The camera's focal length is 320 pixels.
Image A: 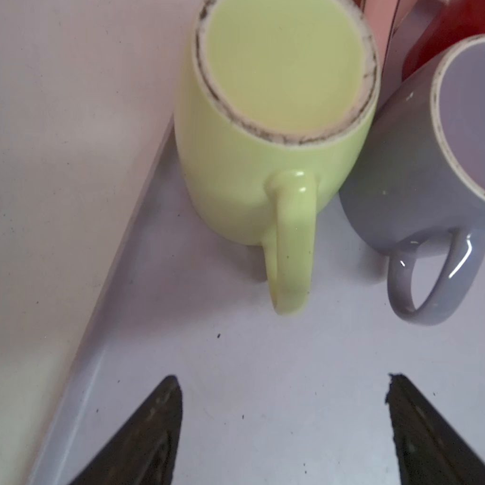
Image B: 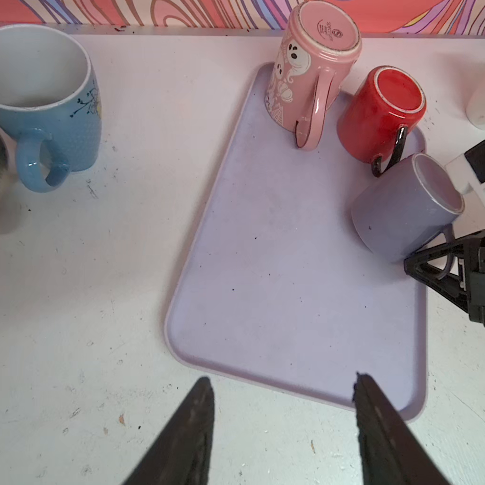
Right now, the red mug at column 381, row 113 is 34.7 centimeters from the gripper tips.
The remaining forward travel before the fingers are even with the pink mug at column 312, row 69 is 31.0 centimeters.
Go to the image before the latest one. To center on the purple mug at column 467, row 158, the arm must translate right.
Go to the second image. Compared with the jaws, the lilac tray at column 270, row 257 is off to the left.
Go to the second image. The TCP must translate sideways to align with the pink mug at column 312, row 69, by 3.4 centimeters to the right.
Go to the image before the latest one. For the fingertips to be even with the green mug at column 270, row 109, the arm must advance 3.2 centimeters.
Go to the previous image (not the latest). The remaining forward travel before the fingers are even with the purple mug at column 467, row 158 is 5.4 centimeters.
